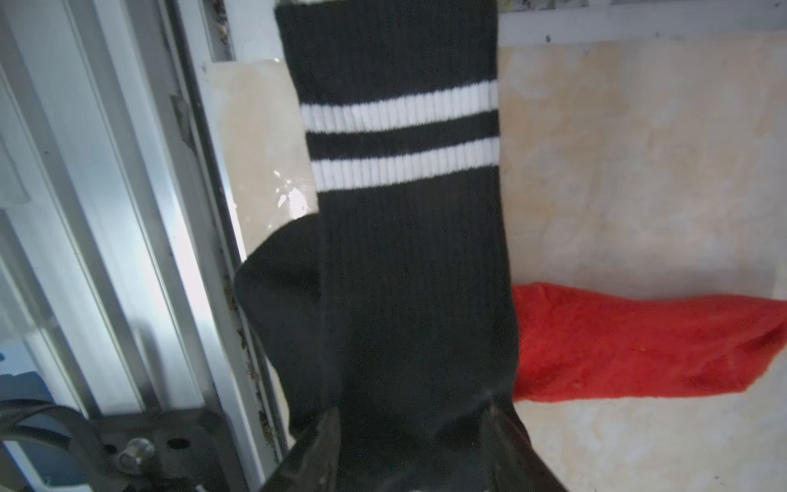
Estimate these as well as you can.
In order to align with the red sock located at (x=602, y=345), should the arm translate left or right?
I'd say right.

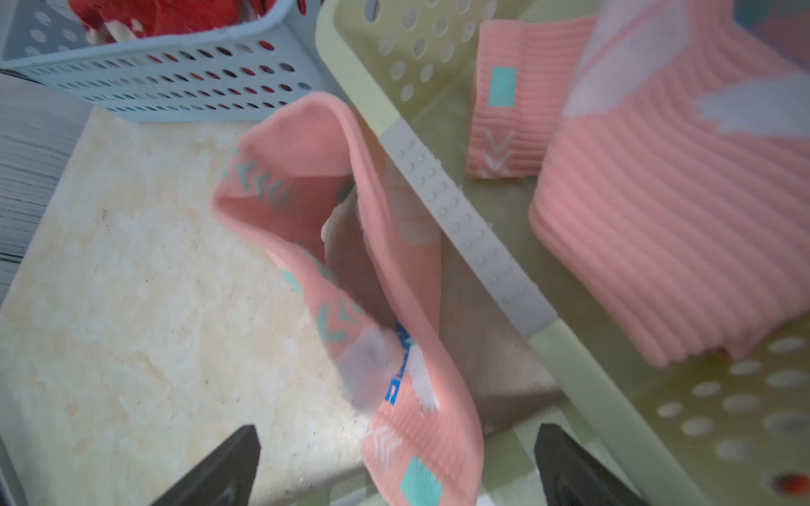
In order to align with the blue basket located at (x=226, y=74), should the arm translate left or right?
I'd say left.

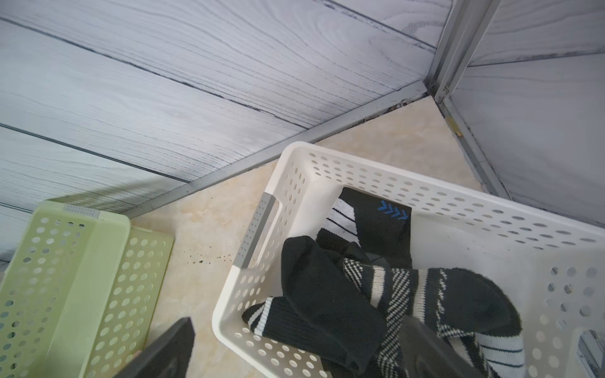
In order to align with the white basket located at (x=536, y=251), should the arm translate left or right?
I'd say right.

